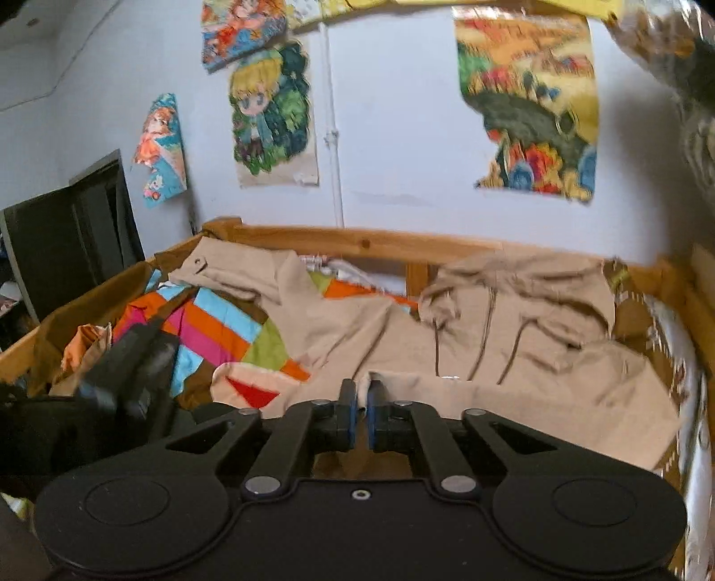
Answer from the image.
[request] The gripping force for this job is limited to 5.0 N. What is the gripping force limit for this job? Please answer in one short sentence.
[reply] The gripping force limit is 5.0 N.
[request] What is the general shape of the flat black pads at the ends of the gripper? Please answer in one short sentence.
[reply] The flat black pads are rounded, roughly like discs.
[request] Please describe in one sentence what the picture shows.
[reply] The picture shows a black gripper in front of a wooden-framed bed with beige fabric and a colourful patchwork cover, beneath a pale wall hung with bright illustrated posters.
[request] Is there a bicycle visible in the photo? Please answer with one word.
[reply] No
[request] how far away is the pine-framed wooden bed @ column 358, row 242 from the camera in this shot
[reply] 681 millimeters
